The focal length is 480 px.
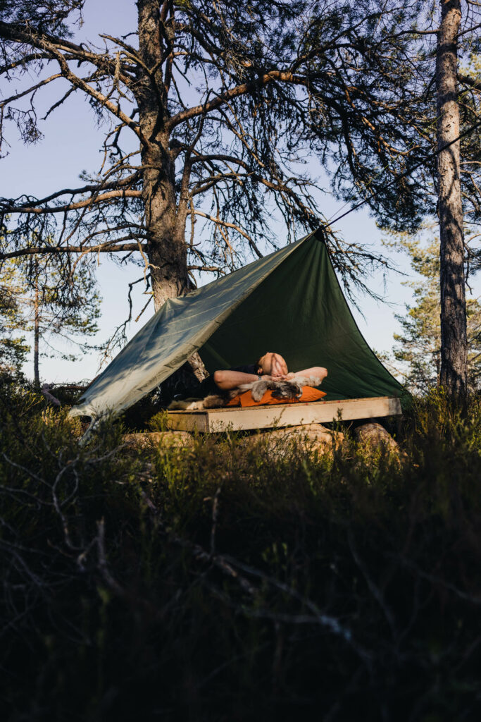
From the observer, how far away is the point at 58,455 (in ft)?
8.98

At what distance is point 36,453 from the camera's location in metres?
3.02

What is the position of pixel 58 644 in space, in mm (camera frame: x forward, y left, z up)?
(1545, 584, -905)

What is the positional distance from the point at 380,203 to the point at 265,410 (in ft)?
14.2

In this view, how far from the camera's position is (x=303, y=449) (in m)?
3.85

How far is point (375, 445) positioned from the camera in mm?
3820

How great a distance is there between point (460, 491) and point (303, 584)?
79 centimetres

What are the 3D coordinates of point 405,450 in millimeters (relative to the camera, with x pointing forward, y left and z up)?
(2824, -965, -526)

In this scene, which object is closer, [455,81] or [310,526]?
[310,526]

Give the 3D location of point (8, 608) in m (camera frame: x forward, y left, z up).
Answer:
(1.61, 0.78, -0.83)

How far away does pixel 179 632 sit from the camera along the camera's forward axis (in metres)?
1.58

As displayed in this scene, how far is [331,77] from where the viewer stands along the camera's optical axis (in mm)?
6809

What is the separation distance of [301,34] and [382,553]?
22.0 feet

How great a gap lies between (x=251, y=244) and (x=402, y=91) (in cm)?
317

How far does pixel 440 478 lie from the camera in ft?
6.20

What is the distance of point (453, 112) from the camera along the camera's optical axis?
6.10 m

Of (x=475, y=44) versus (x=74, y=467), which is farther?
(x=475, y=44)

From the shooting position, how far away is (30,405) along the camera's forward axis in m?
4.94

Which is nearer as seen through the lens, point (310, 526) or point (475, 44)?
point (310, 526)

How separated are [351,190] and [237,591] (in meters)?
7.15

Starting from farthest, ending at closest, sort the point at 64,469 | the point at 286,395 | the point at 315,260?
the point at 315,260 → the point at 286,395 → the point at 64,469

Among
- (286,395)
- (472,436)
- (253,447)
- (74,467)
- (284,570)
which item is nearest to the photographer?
(284,570)

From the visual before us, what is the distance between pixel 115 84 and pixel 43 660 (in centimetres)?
634
